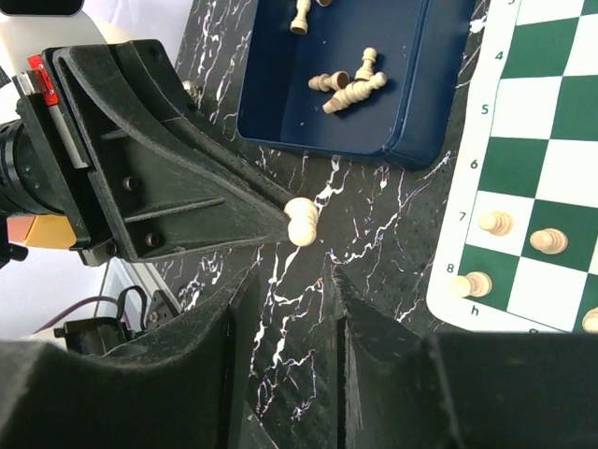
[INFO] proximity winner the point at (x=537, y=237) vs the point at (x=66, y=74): The point at (x=66, y=74).
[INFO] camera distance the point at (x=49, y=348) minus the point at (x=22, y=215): -203 millimeters.
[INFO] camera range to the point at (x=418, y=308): 301 millimeters.
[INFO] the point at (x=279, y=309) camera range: 414 millimeters.
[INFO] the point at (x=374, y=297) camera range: 330 millimeters.
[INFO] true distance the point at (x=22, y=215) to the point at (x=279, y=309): 242 millimeters.
